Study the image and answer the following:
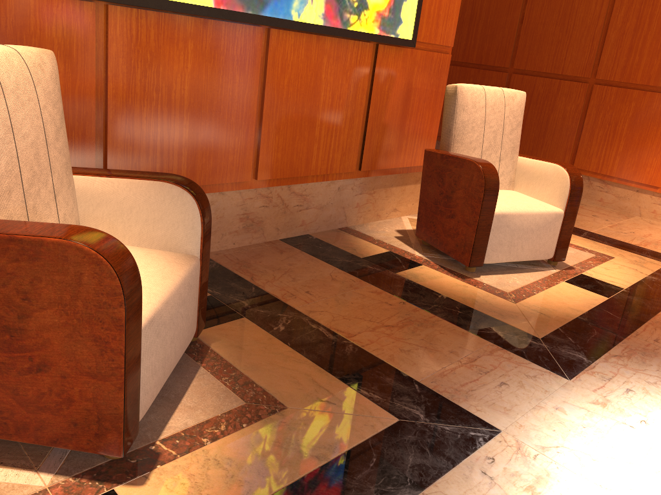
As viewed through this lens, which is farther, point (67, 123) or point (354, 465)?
point (67, 123)

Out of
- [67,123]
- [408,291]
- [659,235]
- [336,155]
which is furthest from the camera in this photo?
[659,235]

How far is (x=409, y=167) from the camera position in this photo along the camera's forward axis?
12.8 ft

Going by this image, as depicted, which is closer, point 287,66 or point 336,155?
point 287,66

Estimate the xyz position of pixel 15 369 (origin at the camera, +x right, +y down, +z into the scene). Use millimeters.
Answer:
(-746, 344, 1356)

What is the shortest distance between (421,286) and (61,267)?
1.89 m

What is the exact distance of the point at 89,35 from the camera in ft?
7.10

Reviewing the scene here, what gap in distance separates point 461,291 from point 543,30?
3.53m

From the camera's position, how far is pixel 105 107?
2.31m

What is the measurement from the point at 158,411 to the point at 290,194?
1.72 metres

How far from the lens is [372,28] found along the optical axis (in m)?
3.12

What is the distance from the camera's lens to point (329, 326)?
2.31 metres

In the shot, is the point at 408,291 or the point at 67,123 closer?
the point at 67,123

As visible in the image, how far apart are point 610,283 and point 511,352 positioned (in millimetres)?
1278

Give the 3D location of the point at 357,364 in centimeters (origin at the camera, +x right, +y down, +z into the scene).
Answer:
(10, 50, 205)

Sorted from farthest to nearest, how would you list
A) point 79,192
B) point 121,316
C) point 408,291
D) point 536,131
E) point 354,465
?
1. point 536,131
2. point 408,291
3. point 79,192
4. point 354,465
5. point 121,316

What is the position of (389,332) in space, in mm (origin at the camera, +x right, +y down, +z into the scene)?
(240, 438, 2324)

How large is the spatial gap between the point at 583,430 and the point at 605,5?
4.28 m

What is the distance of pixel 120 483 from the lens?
1393 millimetres

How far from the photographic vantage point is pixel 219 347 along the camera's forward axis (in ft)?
6.74

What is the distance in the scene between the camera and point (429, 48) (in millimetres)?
3663

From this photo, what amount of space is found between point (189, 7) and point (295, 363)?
149cm

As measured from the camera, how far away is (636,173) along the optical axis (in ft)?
16.1
